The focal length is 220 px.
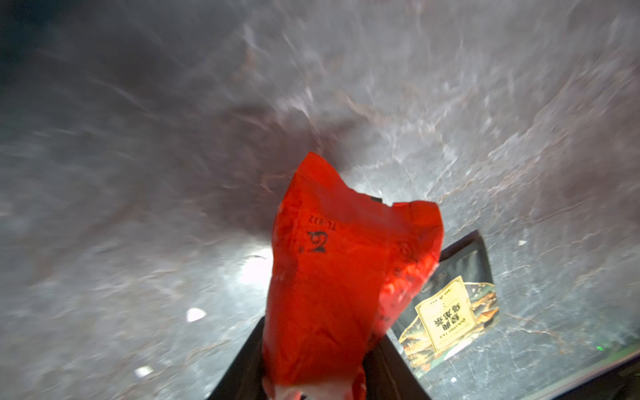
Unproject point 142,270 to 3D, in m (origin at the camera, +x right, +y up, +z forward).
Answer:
(-0.089, -0.034, 0.115)

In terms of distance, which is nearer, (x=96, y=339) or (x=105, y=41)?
(x=105, y=41)

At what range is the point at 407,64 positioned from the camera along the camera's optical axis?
10.7 centimetres

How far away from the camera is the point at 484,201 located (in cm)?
14.1

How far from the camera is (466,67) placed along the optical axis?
0.369 feet

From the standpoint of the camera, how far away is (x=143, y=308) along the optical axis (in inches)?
4.78

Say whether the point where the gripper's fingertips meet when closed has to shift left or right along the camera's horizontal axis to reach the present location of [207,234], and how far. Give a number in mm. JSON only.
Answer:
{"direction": "left", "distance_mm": 56}

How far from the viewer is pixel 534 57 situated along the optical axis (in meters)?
0.117

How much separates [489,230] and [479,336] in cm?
9.4

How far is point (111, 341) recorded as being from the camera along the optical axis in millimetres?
124

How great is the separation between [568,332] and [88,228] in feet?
1.196

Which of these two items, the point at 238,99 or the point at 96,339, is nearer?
the point at 238,99

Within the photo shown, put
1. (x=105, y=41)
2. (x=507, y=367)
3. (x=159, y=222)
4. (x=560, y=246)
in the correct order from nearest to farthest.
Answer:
(x=105, y=41) < (x=159, y=222) < (x=560, y=246) < (x=507, y=367)

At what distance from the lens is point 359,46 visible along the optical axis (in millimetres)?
101

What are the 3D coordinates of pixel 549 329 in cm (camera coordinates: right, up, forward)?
(20.4, -10.8, 19.8)

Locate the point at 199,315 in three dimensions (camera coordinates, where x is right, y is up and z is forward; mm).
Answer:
(-68, -63, 129)

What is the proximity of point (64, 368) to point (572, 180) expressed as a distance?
12.82 inches

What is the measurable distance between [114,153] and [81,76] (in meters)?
0.028

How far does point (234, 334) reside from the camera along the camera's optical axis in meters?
0.137

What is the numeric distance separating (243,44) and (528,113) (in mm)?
155

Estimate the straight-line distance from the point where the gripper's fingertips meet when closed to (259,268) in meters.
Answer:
0.047

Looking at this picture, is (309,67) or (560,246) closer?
(309,67)

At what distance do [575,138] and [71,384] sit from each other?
0.329 m

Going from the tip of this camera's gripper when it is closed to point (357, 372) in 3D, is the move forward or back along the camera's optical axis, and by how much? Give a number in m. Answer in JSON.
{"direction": "back", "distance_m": 0.031}

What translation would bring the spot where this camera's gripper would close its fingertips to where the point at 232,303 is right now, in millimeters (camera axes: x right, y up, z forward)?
(-50, -7, 35)

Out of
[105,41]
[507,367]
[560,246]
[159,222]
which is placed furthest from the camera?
[507,367]

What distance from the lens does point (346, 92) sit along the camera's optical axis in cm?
10.6
